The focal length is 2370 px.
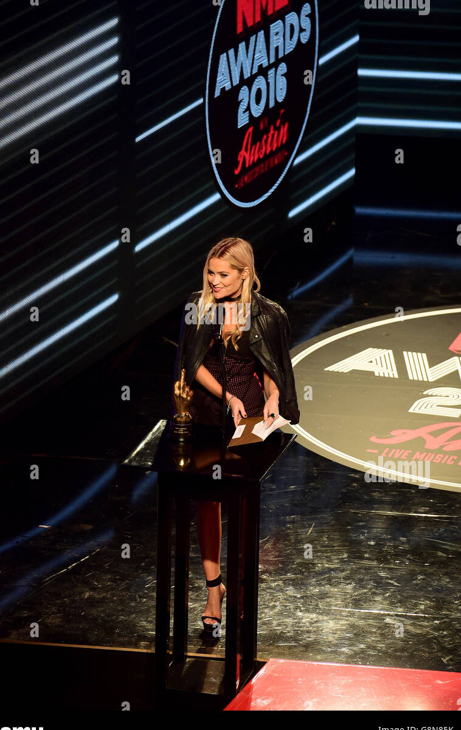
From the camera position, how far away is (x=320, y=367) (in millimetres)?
16661

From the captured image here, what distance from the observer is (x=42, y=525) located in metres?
12.3

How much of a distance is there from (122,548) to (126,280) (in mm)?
5365

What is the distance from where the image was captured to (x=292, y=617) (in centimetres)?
1057

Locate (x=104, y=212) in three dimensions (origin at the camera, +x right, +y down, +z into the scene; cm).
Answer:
(-85, -103, 1599)

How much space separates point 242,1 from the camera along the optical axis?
1904 centimetres

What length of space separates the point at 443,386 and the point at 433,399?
41cm

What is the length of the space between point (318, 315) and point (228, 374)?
8992 millimetres

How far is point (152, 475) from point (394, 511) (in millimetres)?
1597

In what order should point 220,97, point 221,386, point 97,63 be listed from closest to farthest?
point 221,386
point 97,63
point 220,97

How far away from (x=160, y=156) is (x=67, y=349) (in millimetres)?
2407

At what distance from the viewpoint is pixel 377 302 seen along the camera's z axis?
19.5 meters

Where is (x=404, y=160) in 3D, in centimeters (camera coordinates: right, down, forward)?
(198, -233, 2682)

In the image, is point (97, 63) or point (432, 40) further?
point (432, 40)

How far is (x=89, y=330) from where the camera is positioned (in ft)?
52.5

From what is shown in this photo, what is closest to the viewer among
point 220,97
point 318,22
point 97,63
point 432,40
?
point 97,63

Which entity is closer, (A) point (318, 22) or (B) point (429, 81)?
(A) point (318, 22)

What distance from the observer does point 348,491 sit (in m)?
13.1

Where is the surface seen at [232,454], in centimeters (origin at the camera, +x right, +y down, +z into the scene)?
(1, 33, 869)

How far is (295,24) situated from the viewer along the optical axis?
21101mm

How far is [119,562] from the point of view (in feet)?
37.8

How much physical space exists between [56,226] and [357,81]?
475 inches

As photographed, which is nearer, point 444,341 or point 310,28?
point 444,341
